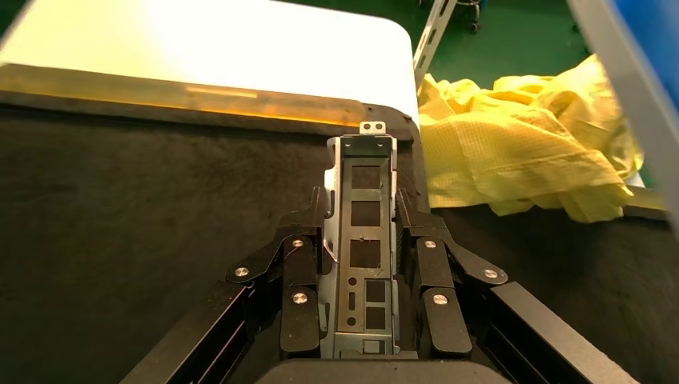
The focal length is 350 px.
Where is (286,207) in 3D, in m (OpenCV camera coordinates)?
(-0.064, 0.013, 0.400)

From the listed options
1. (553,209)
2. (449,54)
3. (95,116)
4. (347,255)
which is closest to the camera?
(347,255)

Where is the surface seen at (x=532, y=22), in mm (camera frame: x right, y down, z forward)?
(1298, -1186, 2353)

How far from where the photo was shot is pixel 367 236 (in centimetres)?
14.1

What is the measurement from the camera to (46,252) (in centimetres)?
33.8

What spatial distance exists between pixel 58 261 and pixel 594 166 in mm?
633

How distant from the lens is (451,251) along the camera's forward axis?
0.349 ft

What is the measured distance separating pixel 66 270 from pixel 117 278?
0.156 feet

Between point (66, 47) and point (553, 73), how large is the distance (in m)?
2.433

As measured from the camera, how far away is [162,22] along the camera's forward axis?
0.529 m

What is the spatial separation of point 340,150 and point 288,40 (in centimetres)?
47.1

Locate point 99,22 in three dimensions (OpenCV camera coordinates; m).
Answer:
(-0.355, -0.256, 0.507)

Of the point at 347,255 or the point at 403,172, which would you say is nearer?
the point at 347,255

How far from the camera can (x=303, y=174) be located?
0.422 metres

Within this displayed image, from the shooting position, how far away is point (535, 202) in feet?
1.615

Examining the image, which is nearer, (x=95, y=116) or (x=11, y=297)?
(x=11, y=297)

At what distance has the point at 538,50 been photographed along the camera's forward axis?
2.217 metres

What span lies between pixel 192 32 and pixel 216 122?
0.203 m

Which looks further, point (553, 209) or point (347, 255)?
point (553, 209)

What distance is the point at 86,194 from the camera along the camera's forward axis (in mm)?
370

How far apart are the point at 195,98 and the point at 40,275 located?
246 millimetres

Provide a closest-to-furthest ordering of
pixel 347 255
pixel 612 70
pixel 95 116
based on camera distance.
pixel 347 255
pixel 612 70
pixel 95 116

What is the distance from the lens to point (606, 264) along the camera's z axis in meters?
0.517
